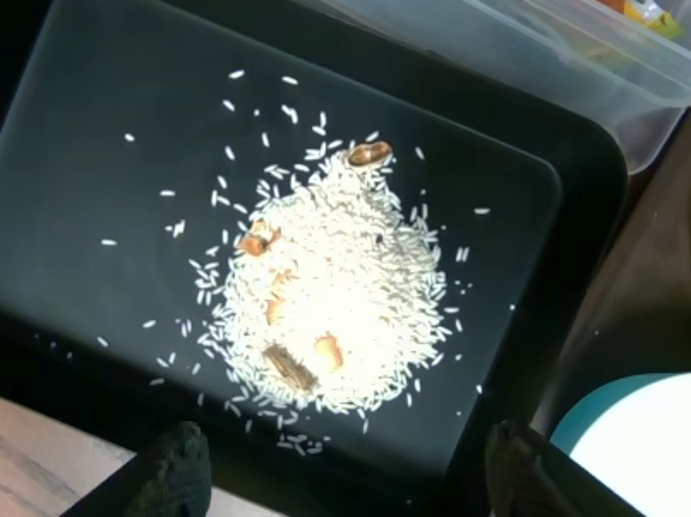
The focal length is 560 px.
Say the depth of the spot at x=494, y=98. Answer in a sentence.
The depth is 22.2 cm.
Kindly provide the distance between the spot at x=103, y=160 and the spot at x=345, y=14. Tell me briefly.
About 12.8 cm, straight-line.
How far is the spot at x=443, y=398 from where the picture was taken? Tell me briefly.
25.5 cm or so.
Depth reading at the spot at x=163, y=170? Tell me briefly.
Around 25.2 cm.
From the camera, how far is the spot at x=103, y=160? Answer in a sentence.
It's 25.2 cm away.
If you stretched a string from the spot at x=443, y=398 straight to the spot at x=623, y=247, how long would it be? Tell me briefly.
Close to 10.6 cm.
What distance separates the spot at x=345, y=14 from the camera? Tell me briefly.
Maybe 24.9 cm.
The spot at x=424, y=406 — depth? Tell me briefly.
Somewhere near 25.5 cm.
